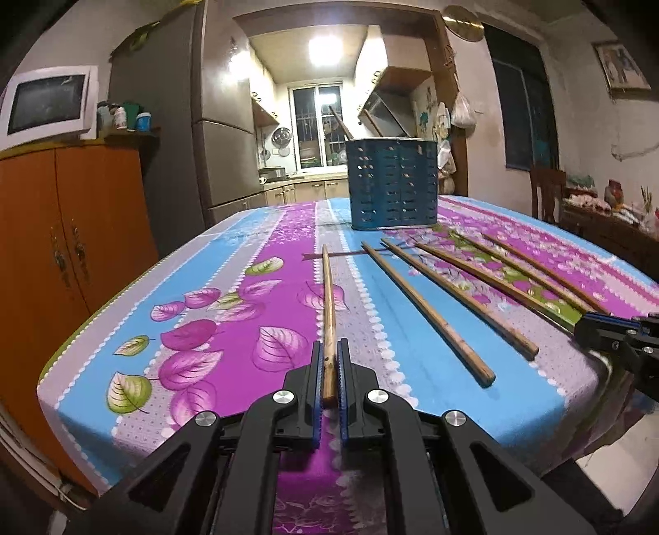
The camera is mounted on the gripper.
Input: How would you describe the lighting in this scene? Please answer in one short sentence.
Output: The scene is brightly lit, with a glowing ceiling light in the kitchen and a bright window behind.
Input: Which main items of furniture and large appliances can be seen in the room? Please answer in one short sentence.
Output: A table, a wooden cabinet, a refrigerator, a microwave and a chair can be seen.
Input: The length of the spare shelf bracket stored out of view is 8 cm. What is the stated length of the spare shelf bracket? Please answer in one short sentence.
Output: The stated length of the spare shelf bracket is 8 cm.
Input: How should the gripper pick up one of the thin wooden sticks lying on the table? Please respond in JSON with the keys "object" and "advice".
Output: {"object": "thin wooden stick", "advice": "Align the jaws across the stick near its middle, close them gently, and lift it straight up without disturbing the neighbouring sticks."}
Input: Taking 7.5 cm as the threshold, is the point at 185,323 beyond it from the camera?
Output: Yes.
